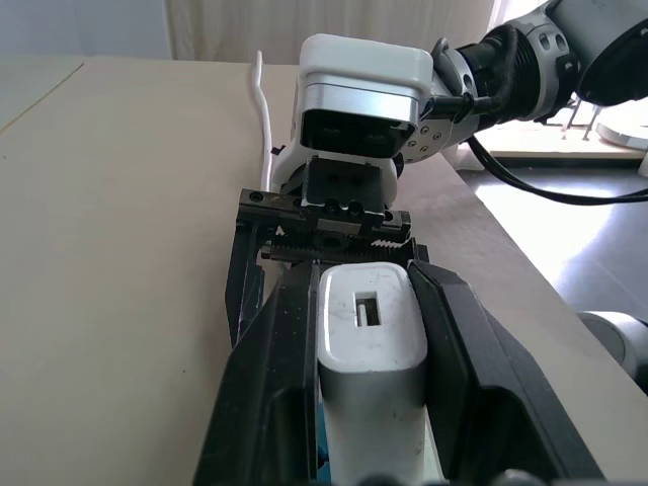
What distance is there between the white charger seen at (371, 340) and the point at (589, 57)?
Approx. 25.4 cm.
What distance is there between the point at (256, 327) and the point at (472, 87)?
Approx. 21.2 cm.
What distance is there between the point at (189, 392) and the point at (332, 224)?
Approx. 9.3 cm.
